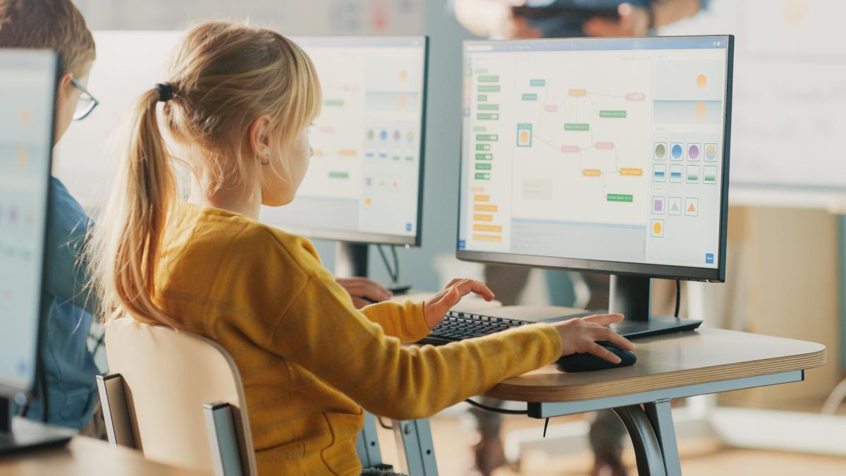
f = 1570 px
Compute the real length of the computer mouse at 595,360.
Answer:
About 0.10 meters
I want the one farther from the camera, the blurred monitor at 364,143 or the computer mouse at 595,360.
Answer:
The blurred monitor
What's the distance from my viewpoint to the computer monitor at 599,157?
Answer:
About 2.20 meters
